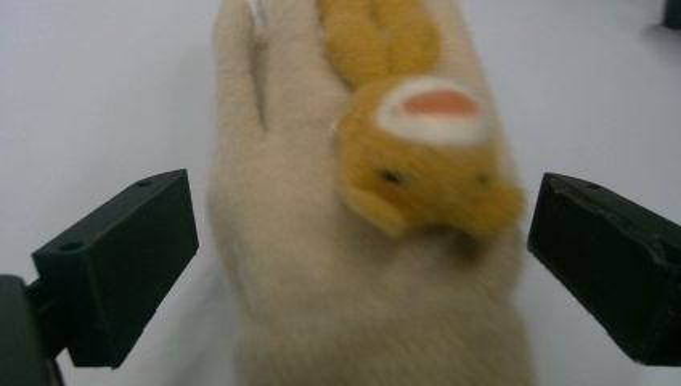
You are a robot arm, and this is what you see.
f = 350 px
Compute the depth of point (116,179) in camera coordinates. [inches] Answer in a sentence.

The range from the camera to point (116,179) is 5.1 in.

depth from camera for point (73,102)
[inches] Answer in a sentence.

Along the camera's viewing axis, point (73,102) is 5.4 in out.

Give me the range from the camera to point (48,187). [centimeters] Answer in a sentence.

Along the camera's viewing axis, point (48,187) is 12.7 cm out.

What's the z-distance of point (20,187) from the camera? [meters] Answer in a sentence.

Point (20,187) appears at a camera distance of 0.126 m.

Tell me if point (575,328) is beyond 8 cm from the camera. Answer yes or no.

Yes.

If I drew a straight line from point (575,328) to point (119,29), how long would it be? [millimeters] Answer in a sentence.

A straight line from point (575,328) to point (119,29) would be 220 mm long.

